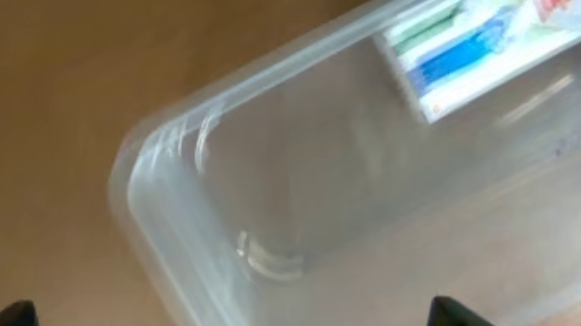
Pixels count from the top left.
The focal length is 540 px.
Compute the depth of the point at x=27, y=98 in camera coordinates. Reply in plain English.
The camera is 11.0 inches from the point at x=27, y=98.
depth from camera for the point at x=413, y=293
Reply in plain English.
Looks like 12.7 inches.
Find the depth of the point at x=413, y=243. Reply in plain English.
About 12.4 inches from the camera.
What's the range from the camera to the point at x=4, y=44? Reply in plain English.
The depth is 10.8 inches.
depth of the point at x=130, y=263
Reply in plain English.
Its depth is about 11.9 inches.
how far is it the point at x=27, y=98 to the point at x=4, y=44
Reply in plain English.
Just about 1.2 inches.
